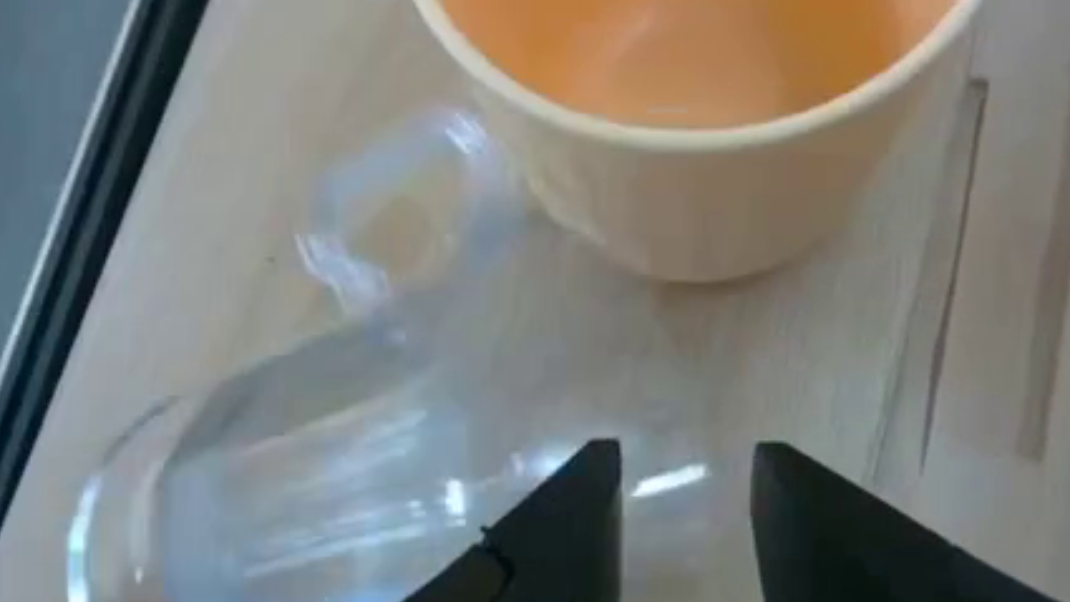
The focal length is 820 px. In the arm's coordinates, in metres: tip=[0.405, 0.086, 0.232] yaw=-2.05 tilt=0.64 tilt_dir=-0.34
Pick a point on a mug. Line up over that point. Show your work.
Mug: pixel (698, 21)
Spot straight below the gripper: (696, 512)
Error right in the picture ≈ 0.005 m
Error up in the picture ≈ 0.102 m
Picture right, in the arm's axes = (cos(yaw), sin(yaw)) = (cos(-2.05), sin(-2.05)) = (-0.461, -0.887)
Picture up, in the arm's axes = (-sin(yaw), cos(yaw)) = (0.887, -0.461)
Move = error right × picture right + error up × picture up = 0.005 × (-0.461, -0.887) + 0.102 × (0.887, -0.461) = (0.088, -0.051) m
New position = tip + move = (0.405, 0.086) + (0.088, -0.051) = (0.493, 0.035) m
Length of the move = √(0.088² + (-0.051)²) = 0.102 m
Lined up already (within 0.02 m)? 0.102 ≥ 0.02, so no
